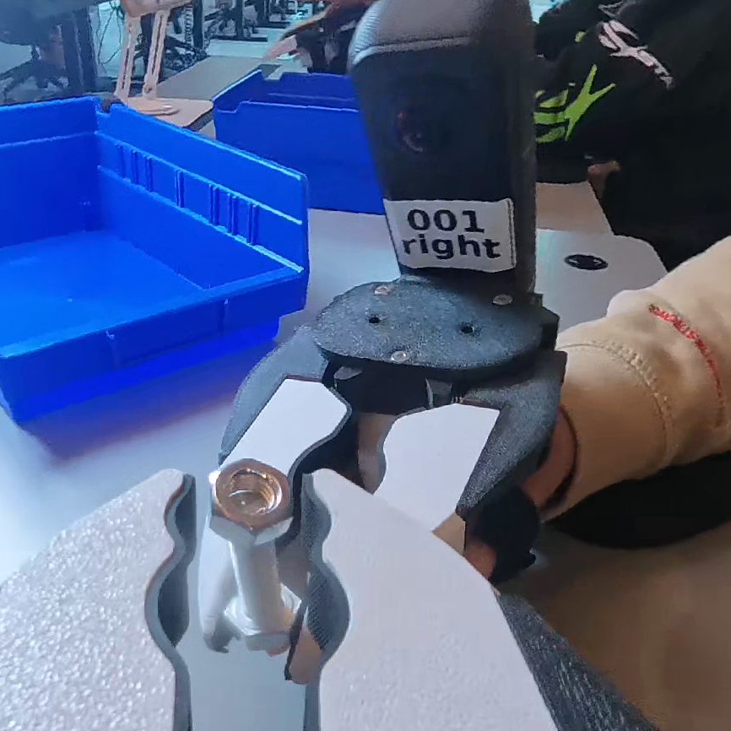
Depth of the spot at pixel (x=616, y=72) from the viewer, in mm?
About 1007 mm.

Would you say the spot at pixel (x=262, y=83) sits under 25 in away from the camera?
Nope.

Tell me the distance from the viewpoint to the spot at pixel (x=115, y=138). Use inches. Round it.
About 23 in.

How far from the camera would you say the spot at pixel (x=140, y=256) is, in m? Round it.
About 0.58 m.

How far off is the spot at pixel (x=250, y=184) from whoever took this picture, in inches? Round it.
About 19 in.

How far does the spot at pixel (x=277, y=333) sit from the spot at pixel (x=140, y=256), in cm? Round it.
About 18 cm.

